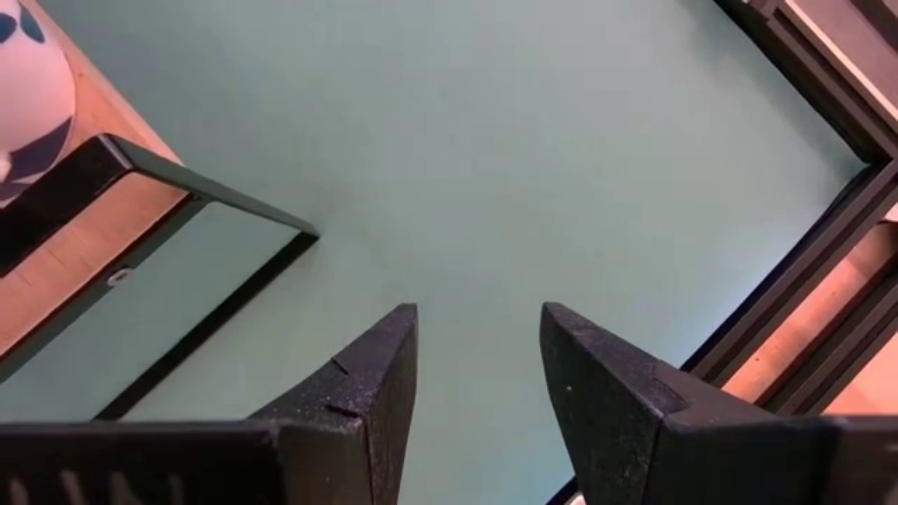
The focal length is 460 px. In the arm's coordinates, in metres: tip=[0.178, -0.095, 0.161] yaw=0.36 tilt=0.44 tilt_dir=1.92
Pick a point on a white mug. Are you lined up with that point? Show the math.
White mug: pixel (35, 72)
Where the gripper would land: (464, 305)
Error right in the image ~ -0.116 m
Error up in the image ~ 0.065 m
Image right, in the arm's axes = (cos(yaw), sin(yaw)) = (cos(0.36), sin(0.36)) = (0.936, 0.352)
Image up, in the arm's axes = (-sin(yaw), cos(yaw)) = (-0.352, 0.936)
Move = error right * image right + error up * image up = -0.116 * (0.936, 0.352) + 0.065 * (-0.352, 0.936) = (-0.131, 0.020) m
New position = tip + move = (0.178, -0.095) + (-0.131, 0.020) = (0.047, -0.075) m
Length of the move = sqrt((-0.131)**2 + 0.020**2) = 0.133 m
Lined up (within 0.02 m)? 0.133 >= 0.02, so no
